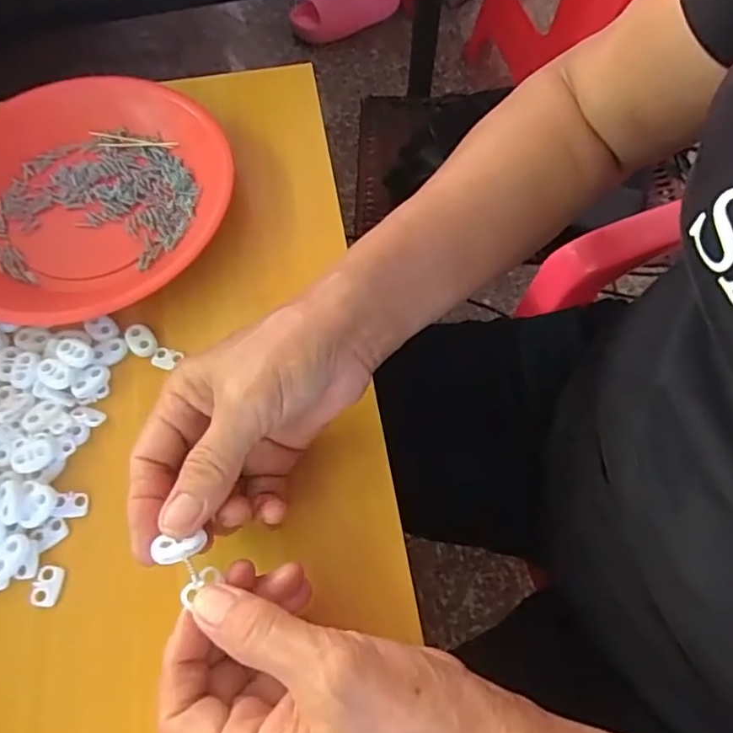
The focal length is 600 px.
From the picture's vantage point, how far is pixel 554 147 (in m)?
0.337

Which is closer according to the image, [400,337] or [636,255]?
[400,337]

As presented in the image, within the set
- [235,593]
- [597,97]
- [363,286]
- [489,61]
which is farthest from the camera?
[489,61]

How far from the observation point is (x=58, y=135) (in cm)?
41.2

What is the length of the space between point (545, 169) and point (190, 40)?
3.815ft

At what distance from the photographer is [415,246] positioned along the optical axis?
0.310m

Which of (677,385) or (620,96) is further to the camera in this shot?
(620,96)

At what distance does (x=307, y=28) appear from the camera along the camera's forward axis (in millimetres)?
1188

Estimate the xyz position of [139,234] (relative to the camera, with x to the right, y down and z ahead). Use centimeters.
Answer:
(-15.0, -8.7, 38.7)

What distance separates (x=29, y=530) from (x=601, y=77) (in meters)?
0.382

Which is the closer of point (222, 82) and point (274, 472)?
point (274, 472)

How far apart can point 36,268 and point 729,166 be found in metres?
0.377

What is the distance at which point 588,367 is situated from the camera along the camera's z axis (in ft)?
1.289

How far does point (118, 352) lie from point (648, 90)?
31.9 cm

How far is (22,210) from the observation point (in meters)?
0.393

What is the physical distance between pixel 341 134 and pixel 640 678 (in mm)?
1006

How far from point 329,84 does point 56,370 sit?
1.023m

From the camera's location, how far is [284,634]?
223 mm

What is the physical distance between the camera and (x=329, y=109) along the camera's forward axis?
115.5cm

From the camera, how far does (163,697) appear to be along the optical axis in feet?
0.758

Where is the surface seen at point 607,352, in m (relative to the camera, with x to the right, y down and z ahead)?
(0.152, -0.010, 0.381)

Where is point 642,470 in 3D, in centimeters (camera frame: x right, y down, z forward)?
(13.6, 5.1, 30.0)

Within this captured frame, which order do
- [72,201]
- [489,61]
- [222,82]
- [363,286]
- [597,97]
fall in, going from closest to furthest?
[363,286] < [597,97] < [72,201] < [222,82] < [489,61]
